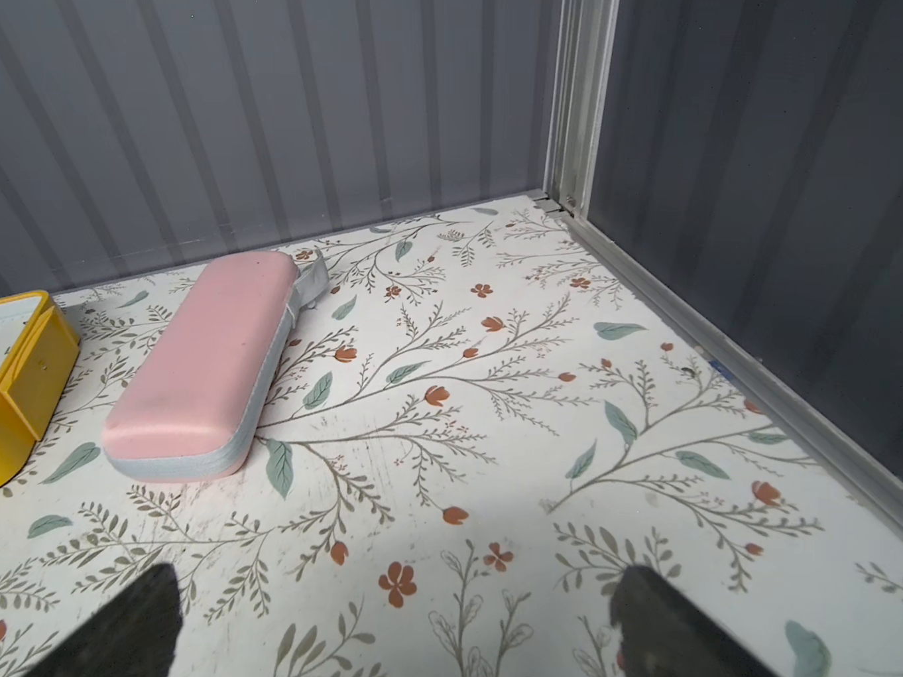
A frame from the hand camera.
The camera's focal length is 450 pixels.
Q: How far does the camera sit from the pale pink case at (181, 419)? Reply in plain English.
A: 228 mm.
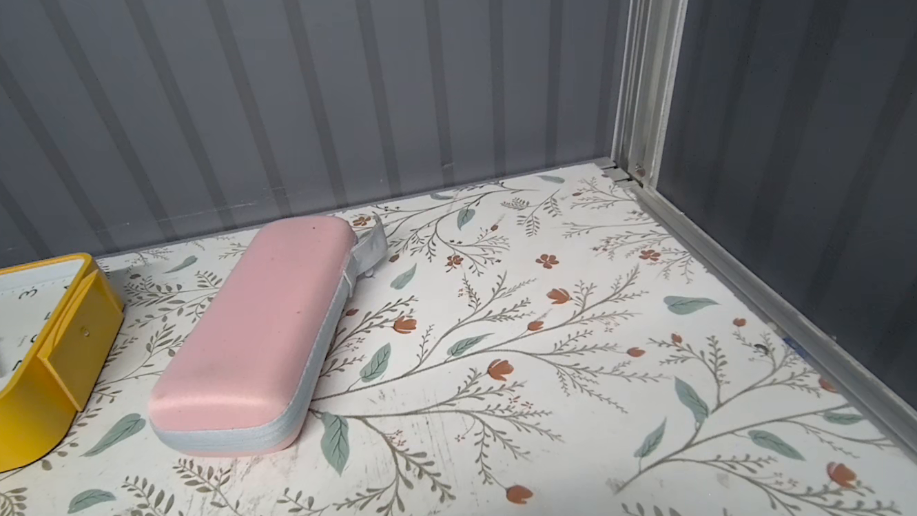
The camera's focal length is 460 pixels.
Q: How far does the camera sit from the pale pink case at (231, 395)? Reply in plain English.
A: 224 mm.
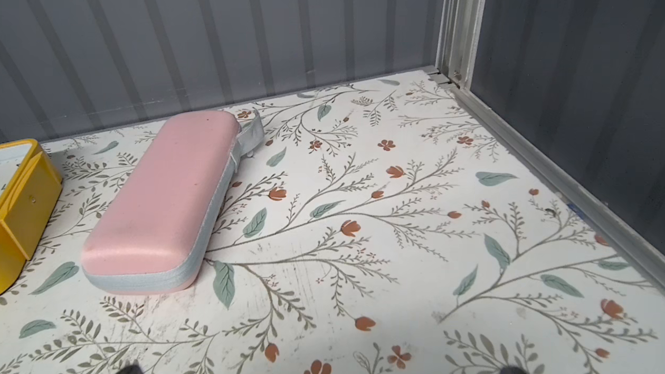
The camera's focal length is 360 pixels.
Q: How far does the camera sit from the pale pink case at (144, 248)? Reply in plain English.
A: 223 mm.
